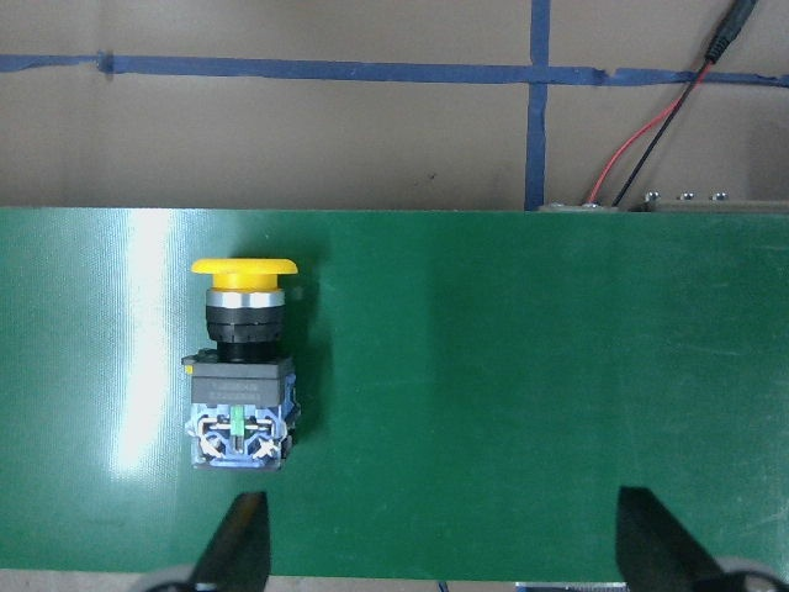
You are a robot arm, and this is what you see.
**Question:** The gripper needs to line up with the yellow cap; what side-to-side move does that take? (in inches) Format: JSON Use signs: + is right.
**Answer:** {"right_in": -2.9}

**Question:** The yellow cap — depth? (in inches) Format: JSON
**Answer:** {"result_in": 8.6}

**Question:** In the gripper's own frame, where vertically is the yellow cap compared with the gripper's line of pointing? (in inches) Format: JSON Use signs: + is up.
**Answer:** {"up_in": 2.4}

